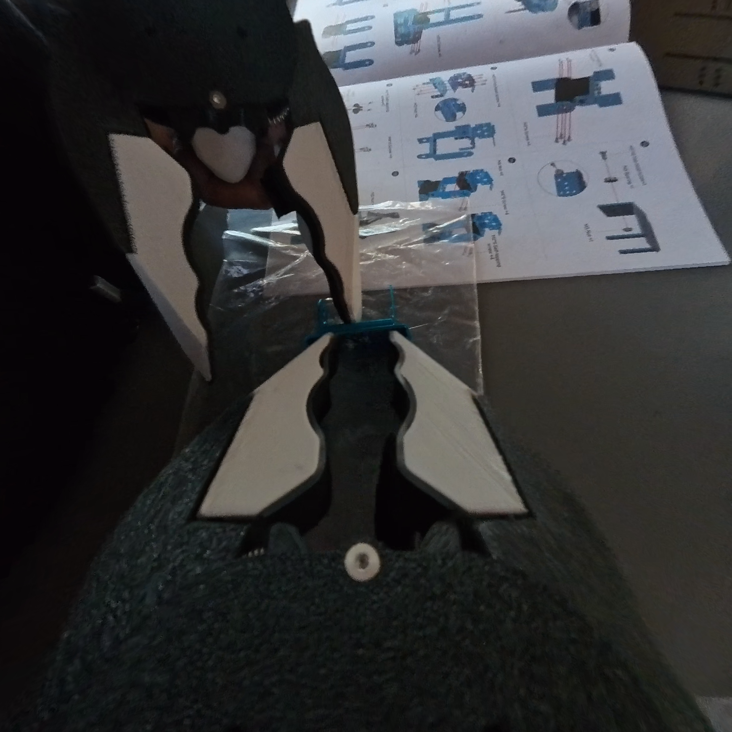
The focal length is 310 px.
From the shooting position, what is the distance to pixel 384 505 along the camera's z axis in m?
0.159

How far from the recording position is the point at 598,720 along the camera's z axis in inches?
1.45

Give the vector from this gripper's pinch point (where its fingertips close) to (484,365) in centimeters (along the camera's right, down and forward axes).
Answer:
(7.0, 1.5, 2.6)

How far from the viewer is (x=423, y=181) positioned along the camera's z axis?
22.9 centimetres

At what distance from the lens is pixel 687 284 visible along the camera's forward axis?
0.598 ft

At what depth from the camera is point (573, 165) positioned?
21.9cm

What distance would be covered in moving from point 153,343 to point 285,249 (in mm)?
110

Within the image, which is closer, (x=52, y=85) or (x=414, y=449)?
(x=414, y=449)

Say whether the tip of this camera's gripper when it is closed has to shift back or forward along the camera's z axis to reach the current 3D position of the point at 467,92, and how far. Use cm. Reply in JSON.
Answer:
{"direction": "forward", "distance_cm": 9.8}

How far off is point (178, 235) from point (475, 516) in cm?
14.5

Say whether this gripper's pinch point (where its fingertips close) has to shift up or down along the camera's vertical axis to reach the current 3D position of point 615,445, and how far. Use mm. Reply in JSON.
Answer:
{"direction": "down", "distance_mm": 56}

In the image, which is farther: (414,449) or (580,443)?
(580,443)

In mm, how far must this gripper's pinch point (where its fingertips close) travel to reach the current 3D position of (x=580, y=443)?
125

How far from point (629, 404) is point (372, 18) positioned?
0.396 metres

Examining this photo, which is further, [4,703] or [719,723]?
[4,703]

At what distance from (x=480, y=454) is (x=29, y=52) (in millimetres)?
255

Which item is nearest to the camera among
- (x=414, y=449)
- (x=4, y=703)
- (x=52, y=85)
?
(x=414, y=449)

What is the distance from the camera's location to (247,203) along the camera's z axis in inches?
6.84

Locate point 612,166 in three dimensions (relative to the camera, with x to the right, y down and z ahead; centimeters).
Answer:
(17.2, -13.9, 21.5)

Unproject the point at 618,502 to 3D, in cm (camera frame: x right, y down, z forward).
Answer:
(12.2, 6.6, 14.9)

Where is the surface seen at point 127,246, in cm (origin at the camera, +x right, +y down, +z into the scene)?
(-9.3, -4.7, 12.0)

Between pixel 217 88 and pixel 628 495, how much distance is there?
0.827 feet

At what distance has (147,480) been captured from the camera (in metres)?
0.175

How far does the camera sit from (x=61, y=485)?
179mm

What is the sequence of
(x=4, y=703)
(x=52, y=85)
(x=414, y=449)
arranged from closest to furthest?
(x=414, y=449)
(x=52, y=85)
(x=4, y=703)

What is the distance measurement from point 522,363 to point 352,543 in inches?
5.30

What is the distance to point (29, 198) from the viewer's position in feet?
0.492
